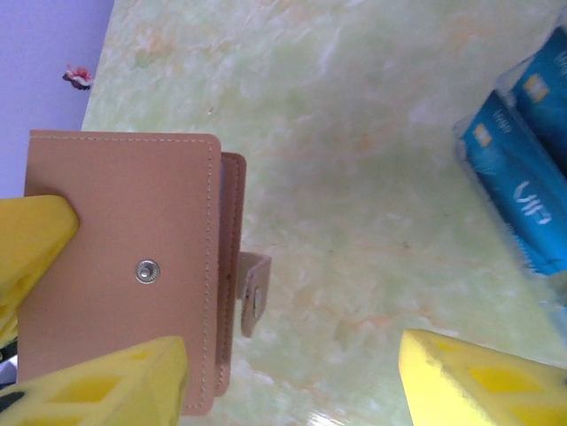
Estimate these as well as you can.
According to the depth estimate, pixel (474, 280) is 19.5 centimetres from the camera.
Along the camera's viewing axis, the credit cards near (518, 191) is 16.7 centimetres out.
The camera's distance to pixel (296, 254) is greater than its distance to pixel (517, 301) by 8.1 centimetres.
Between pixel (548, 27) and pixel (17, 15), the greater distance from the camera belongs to pixel (17, 15).
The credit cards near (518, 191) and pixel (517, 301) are 6.0 centimetres apart.
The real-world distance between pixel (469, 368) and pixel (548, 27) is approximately 22.0 centimetres.
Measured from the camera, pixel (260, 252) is 28.2 centimetres away.
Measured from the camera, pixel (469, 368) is 7.0 centimetres away.
